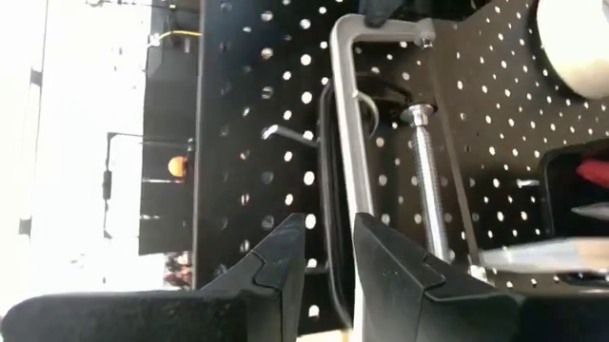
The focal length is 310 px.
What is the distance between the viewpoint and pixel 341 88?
6.88 inches

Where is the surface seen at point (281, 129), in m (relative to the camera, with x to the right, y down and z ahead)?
(-0.015, -0.025, 0.176)

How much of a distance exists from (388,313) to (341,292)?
8.5 centimetres

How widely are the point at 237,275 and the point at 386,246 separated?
0.04 m

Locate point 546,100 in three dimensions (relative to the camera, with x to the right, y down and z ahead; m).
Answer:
(0.203, -0.063, 0.258)

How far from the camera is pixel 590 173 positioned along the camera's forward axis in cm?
22.3

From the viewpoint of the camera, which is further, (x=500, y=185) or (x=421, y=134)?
(x=500, y=185)

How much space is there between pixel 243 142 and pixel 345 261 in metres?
0.09

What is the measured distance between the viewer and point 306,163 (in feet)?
0.59

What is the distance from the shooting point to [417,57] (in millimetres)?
218

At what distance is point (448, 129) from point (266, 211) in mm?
140

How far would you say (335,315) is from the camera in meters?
0.17

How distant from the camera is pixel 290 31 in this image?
0.19 metres

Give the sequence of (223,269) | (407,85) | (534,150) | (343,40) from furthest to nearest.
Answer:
1. (534,150)
2. (407,85)
3. (343,40)
4. (223,269)

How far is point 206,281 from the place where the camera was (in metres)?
0.15

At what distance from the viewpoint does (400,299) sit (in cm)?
7.2

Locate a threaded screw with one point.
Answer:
(426, 180)

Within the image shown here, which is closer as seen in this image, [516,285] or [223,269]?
[223,269]
